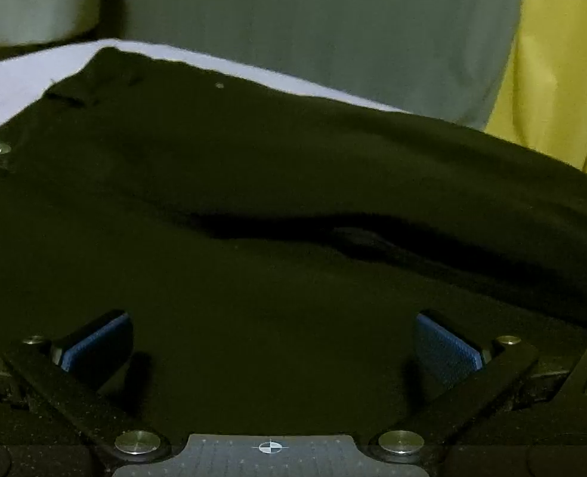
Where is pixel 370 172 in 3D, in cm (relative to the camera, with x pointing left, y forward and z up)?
(-4.6, 25.6, 3.8)

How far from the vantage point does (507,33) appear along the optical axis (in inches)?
29.96

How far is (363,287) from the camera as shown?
0.21m

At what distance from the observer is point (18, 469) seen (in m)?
0.05

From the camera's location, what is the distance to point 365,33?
954mm

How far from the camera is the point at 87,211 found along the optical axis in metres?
0.24

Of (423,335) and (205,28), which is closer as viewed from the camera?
(423,335)

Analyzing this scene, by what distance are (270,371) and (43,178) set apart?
21.0 centimetres

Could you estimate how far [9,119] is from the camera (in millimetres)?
309

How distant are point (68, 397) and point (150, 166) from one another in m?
0.22

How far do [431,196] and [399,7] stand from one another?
81.8 centimetres

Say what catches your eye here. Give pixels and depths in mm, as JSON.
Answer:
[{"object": "yellow panel", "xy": [584, 8], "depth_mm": 641}]

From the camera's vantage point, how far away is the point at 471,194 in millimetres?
251

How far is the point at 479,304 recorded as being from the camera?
0.20m

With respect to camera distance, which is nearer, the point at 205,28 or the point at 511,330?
the point at 511,330

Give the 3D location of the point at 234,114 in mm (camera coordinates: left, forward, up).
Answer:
(43, 314, 91)

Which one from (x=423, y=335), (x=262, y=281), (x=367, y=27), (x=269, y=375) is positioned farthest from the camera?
(x=367, y=27)

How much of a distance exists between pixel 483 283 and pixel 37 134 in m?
0.34
